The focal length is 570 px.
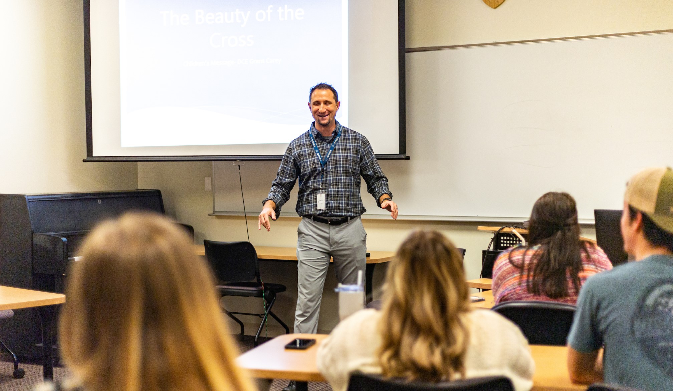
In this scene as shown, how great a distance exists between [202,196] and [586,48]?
3.22 meters

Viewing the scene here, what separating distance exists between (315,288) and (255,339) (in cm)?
132

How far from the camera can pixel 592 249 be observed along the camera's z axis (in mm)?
1986

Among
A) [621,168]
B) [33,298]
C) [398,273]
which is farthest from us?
[621,168]

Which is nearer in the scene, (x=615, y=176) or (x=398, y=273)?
(x=398, y=273)

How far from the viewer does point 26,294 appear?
9.23 ft

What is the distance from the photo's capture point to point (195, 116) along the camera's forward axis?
446 cm

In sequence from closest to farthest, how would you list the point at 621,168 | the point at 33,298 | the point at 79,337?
1. the point at 79,337
2. the point at 33,298
3. the point at 621,168

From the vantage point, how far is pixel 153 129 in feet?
15.0

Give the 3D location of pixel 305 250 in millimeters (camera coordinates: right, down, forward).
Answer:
(-185, 330, 3377)

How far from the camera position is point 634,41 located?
373cm

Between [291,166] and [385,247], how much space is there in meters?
1.23

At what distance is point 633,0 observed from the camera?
12.3ft

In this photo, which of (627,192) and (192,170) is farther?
(192,170)

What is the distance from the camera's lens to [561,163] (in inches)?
154

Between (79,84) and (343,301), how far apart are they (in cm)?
407

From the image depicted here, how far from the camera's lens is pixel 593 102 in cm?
383

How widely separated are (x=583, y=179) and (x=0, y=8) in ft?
14.4

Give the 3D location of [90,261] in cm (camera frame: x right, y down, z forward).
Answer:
(-30, 8, 69)

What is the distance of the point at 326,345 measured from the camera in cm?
137

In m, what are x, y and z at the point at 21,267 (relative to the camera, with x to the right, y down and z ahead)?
(-2.24, 0.51, 4.03)

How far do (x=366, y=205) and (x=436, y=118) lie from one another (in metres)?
0.86

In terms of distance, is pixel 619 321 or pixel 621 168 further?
pixel 621 168
